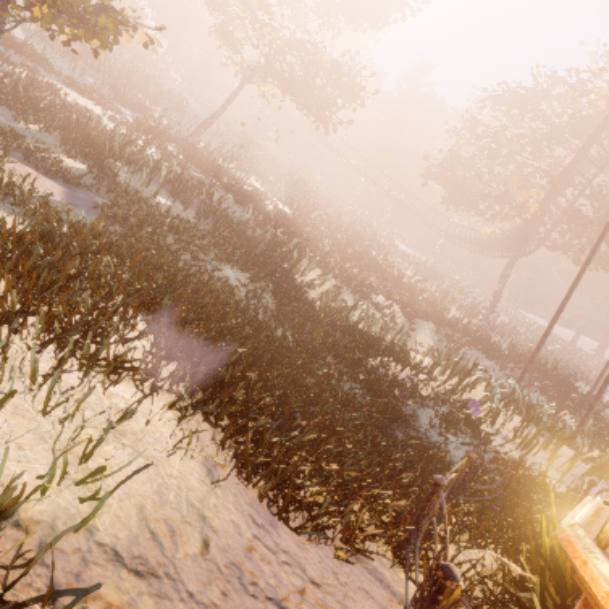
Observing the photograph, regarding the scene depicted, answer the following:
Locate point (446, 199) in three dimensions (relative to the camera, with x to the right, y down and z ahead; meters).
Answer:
(10.18, -7.96, 39.45)

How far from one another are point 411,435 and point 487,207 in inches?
1075

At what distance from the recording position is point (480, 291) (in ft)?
212

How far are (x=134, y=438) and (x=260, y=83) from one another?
3148cm

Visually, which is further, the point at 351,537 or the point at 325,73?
the point at 325,73

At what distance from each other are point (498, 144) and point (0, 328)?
123 ft

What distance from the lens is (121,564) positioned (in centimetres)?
278

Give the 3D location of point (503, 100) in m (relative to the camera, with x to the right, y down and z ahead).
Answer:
(13.28, -14.07, 36.37)

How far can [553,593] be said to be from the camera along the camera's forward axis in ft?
22.7

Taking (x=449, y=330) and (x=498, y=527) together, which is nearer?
(x=498, y=527)

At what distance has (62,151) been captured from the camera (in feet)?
43.3

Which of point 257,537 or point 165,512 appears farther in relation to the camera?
point 257,537

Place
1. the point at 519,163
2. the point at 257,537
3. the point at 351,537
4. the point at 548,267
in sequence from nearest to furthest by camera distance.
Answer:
1. the point at 257,537
2. the point at 351,537
3. the point at 519,163
4. the point at 548,267

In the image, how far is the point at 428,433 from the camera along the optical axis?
1184 cm

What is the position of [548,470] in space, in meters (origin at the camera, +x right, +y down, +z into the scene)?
(5.58, 3.79, 13.70)

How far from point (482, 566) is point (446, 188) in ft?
110

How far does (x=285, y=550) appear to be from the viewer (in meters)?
4.34

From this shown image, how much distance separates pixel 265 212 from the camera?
88.8 feet

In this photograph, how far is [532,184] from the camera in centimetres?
3498

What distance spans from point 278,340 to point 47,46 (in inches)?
1163

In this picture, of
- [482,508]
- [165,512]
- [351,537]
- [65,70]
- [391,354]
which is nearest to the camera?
[165,512]

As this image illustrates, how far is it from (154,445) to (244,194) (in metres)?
24.4

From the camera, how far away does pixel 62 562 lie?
8.19ft
